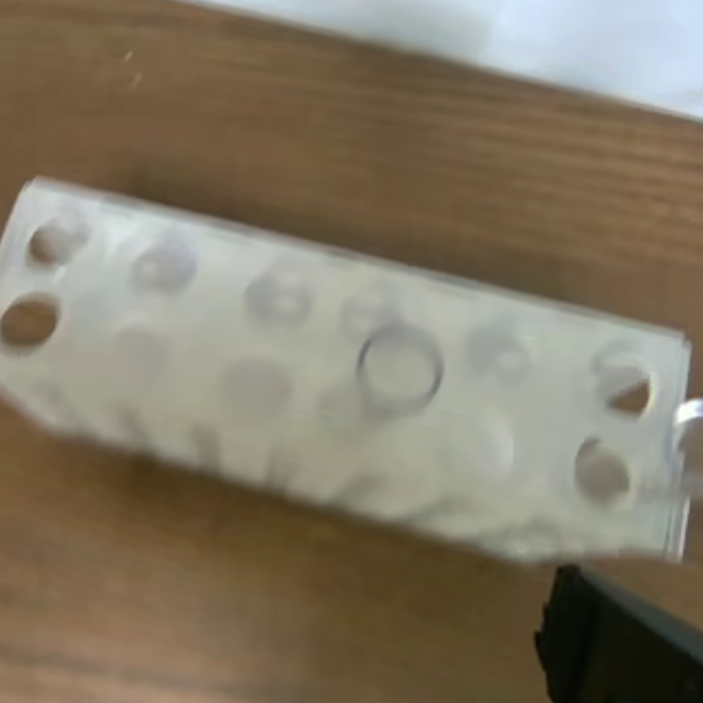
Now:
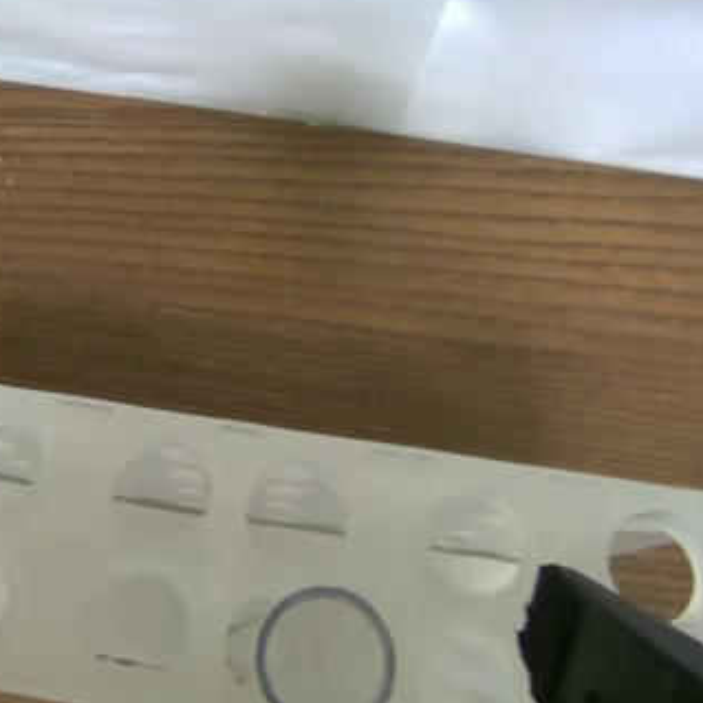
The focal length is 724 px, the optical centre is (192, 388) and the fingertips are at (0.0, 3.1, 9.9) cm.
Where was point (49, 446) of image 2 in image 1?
[200, 260]
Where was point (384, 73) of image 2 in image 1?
[470, 12]
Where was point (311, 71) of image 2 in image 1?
[407, 4]
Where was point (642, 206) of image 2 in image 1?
[678, 147]
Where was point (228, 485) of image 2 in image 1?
[325, 299]
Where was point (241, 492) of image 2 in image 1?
[334, 305]
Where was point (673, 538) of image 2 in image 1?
[643, 372]
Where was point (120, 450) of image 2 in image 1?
[250, 271]
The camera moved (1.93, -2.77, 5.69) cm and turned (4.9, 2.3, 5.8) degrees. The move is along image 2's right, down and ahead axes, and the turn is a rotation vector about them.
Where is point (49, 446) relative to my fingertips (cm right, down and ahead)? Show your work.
Same point in image 1: (200, 260)
Lens distortion: small
With the camera's turn undone = (200, 260) rotated by (-4.9, -2.3, -5.8) degrees = (161, 324)
Shift in y = 324 - 446 = -122 px
Pixels from centre = 324 - 388 = -64 px
Depth = (focal length · move down - pixels from centre · move ahead) / shift = (724 · (-2.77) - (-64) · 5.69) / (-122) = (-2005.48 - (-364.16)) / (-122) = -1641.32 / (-122) = 13.5 cm
Right of the camera = (x - centre x) · depth / focal length = (49 - 192) · 13.5 / 724 = -2.7 cm
Down from the camera = (y - centre y) · depth / focal length = (446 - 388) · 13.5 / 724 = 1.1 cm
From the fingertips = (right, down, depth) - fingertips = (-2.7, 1.1, 13.5) - (0.0, 3.1, 9.9) = (-2.7, -2.0, 3.6) cm
If I closed now, would that point be between the fingertips? no
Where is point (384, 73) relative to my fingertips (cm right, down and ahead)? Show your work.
Same point in image 1: (470, 12)
Lens distortion: small
With the camera's turn undone = (470, 12) rotated by (-4.9, -2.3, -5.8) degrees = (393, 69)
Shift in x = 393 - 384 = 9 px, too small to triangulate
Depth ≈ 24.1 cm
Right of the camera = (x - centre x) · depth / focal length = (384 - 192) · 24.1 / 724 = 6.4 cm
Down from the camera = (y - centre y) · depth / focal length = (73 - 388) · 24.1 / 724 = -10.5 cm
From the fingertips = (right, down, depth) - fingertips = (6.4, -10.5, 24.1) - (0.0, 3.1, 9.9) = (6.4, -13.6, 14.2) cm
If I closed now, would that point be between the fingertips? no
